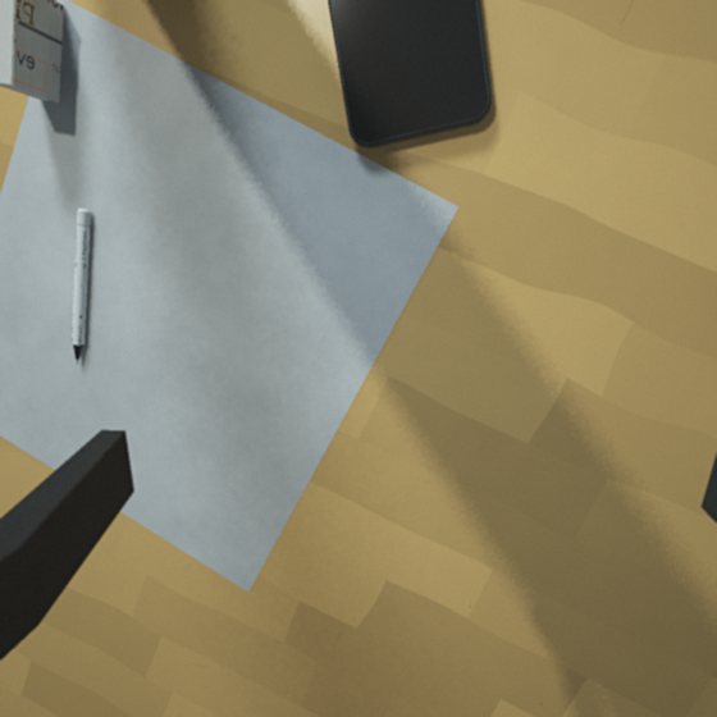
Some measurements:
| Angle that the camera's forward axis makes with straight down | 17 deg |
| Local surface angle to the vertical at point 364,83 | 90 deg |
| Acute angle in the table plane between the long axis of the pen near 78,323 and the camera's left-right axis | 80 deg |
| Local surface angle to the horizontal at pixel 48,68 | 90 deg |
